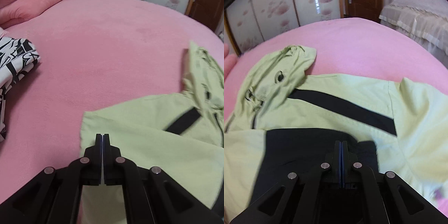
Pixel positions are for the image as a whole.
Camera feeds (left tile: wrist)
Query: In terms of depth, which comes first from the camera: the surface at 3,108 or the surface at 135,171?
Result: The surface at 135,171.
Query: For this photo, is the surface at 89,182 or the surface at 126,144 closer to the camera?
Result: The surface at 89,182.
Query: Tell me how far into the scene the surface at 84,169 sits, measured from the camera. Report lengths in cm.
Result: 7.4cm.
